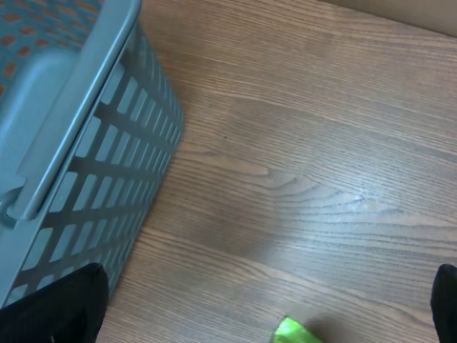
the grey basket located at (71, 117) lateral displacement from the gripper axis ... left by 94 mm
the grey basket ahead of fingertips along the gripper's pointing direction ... 76 mm
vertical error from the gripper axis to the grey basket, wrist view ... up by 30 mm
